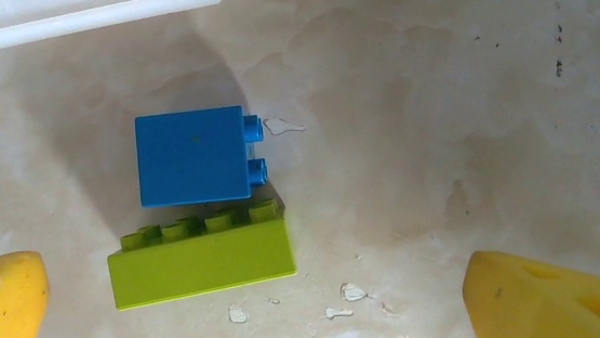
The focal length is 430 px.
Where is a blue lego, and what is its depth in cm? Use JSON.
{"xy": [197, 159], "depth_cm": 14.7}
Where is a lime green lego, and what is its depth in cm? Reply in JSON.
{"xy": [192, 257], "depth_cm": 14.4}
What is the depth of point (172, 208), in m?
0.178
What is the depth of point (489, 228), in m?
0.165
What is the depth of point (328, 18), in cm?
17.9
